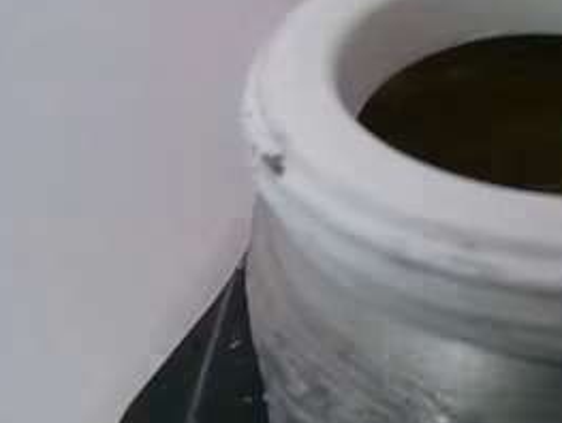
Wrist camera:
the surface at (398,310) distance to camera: 2.1 in
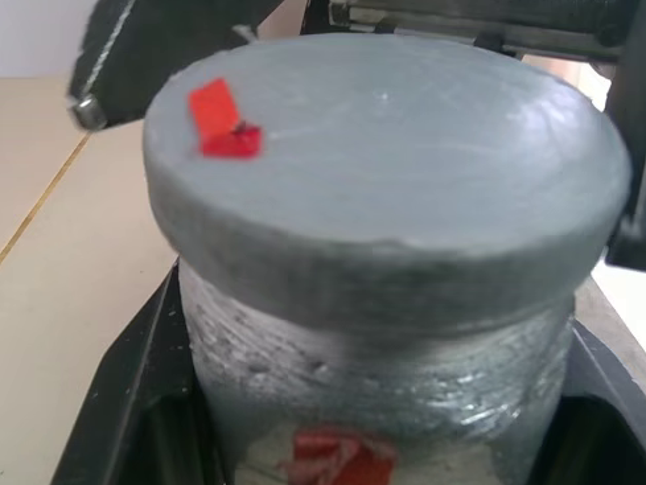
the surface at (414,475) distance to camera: 2.4 in
